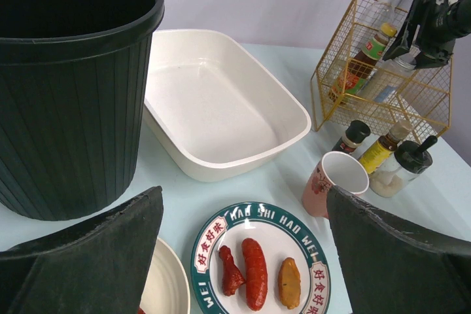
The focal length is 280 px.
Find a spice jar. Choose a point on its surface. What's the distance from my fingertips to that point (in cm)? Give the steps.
Where the fingertips would meet: pixel (244, 193), depth ≈ 14.9 cm
Spice jar: pixel (409, 161), depth ≈ 50.1 cm
Forward = object depth − fingertip depth = 50.1 − 14.9 = 35.2 cm
Right of the fingertips ≈ 29.2 cm
Down from the fingertips ≈ -1.1 cm
Distance = √(forward² + right² + down²) = √(35.2² + 29.2² + (-1.1)²) = 45.7 cm
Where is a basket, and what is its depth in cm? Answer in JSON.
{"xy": [417, 104], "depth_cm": 74.7}
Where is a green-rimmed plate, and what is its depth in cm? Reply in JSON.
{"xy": [252, 219], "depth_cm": 44.0}
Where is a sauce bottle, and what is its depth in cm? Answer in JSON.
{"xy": [358, 72], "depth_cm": 61.8}
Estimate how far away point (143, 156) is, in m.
0.472
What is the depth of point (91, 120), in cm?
25.4
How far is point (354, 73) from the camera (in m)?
0.624
